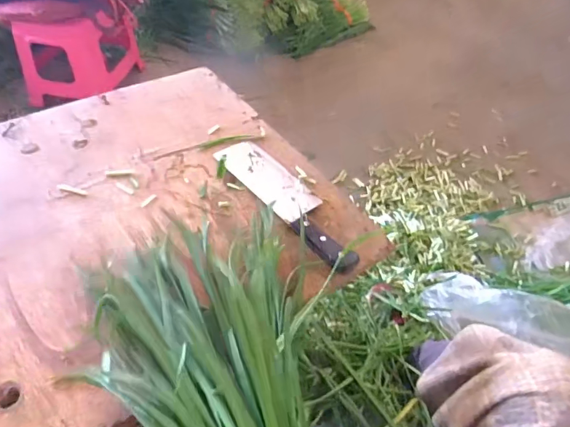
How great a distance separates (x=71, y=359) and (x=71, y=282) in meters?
0.09

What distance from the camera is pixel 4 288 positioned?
1.585 feet

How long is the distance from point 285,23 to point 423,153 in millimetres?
824

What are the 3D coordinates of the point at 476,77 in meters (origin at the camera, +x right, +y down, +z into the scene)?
(0.785, -0.562, 1.748)

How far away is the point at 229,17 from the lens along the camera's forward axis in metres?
1.56

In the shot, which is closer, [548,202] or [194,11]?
[548,202]

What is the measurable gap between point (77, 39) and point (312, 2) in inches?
36.22

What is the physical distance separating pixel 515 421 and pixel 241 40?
1519 mm

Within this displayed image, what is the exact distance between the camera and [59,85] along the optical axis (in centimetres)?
128.8

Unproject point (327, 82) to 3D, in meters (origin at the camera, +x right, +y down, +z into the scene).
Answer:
(0.173, -0.537, 1.746)

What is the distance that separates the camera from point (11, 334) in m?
0.45

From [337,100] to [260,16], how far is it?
449mm

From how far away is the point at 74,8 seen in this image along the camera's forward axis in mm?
1207

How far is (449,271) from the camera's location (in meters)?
1.03

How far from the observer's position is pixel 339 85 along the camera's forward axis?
1742 mm

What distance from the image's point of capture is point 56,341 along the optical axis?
44.6 cm

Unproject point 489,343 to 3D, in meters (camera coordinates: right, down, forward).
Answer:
(0.272, 0.173, 0.574)

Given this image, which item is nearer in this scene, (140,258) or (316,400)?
(140,258)

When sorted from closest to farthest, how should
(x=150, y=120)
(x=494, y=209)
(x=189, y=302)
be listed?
(x=189, y=302), (x=150, y=120), (x=494, y=209)

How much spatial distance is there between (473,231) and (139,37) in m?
1.46

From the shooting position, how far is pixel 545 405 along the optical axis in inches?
16.97

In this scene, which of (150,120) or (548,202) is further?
(548,202)

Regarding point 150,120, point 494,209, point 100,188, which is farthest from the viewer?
point 494,209
